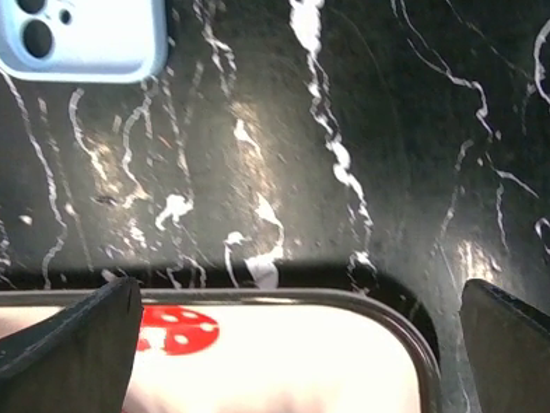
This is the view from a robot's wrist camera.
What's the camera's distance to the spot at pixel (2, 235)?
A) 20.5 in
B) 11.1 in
B

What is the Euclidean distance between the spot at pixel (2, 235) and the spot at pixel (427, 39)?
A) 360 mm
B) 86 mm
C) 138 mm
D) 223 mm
D

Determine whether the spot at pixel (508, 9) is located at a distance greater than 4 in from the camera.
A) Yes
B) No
A

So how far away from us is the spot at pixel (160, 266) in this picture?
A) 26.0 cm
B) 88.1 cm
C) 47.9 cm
A

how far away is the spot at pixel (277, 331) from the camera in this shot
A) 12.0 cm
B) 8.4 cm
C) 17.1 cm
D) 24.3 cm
D

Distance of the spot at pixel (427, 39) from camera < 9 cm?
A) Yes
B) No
B

